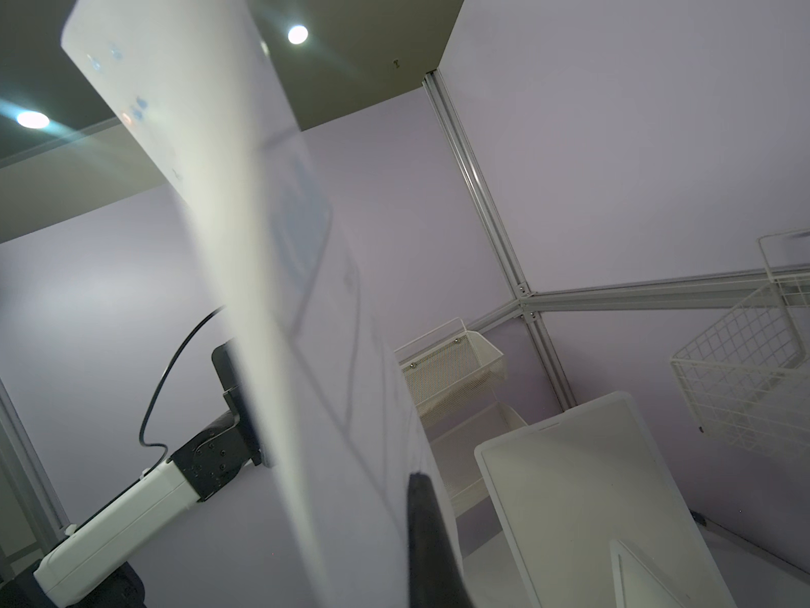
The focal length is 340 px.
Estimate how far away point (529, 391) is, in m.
0.831
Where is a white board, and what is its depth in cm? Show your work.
Position in the image: (579, 481)
Opposite edges: (517, 564), (682, 499)
Apparent span = sqrt((682 - 517)**2 + (564 - 499)**2) = 177 px
Real span ~ 22.6 cm
Depth = focal length * real span / apparent span = 340 * 22.6 / 177 = 43.4 cm
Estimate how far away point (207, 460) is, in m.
0.353
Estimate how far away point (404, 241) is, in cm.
78.1
